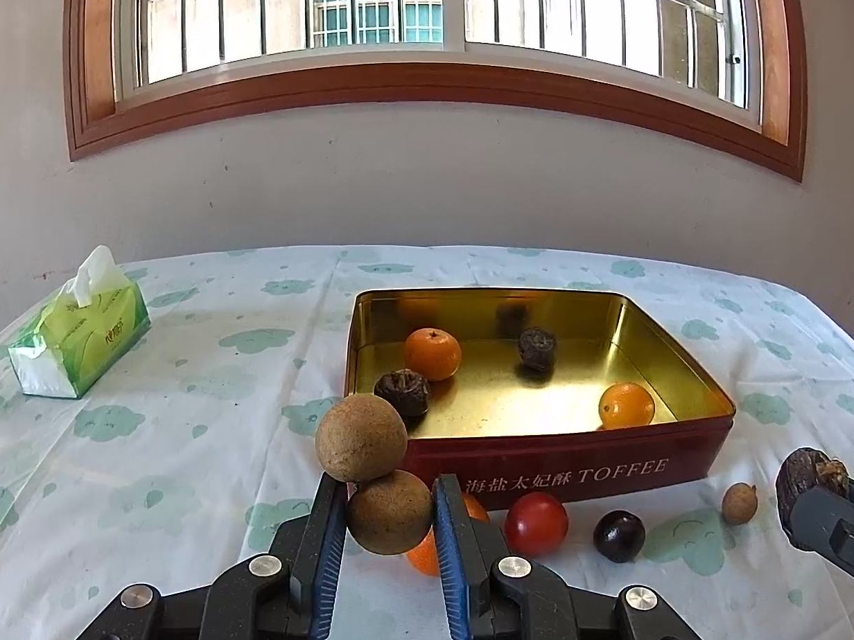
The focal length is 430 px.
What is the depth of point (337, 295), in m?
0.46
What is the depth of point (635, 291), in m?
0.48
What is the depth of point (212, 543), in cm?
19.8
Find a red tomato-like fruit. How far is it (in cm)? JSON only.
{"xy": [537, 523], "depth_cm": 18.1}
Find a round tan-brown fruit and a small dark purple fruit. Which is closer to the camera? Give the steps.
Round tan-brown fruit: pixel (360, 436), depth ≈ 10.9 cm
Small dark purple fruit: pixel (618, 535), depth ≈ 17.5 cm
Depths: 10.9 < 17.5
Answer: round tan-brown fruit
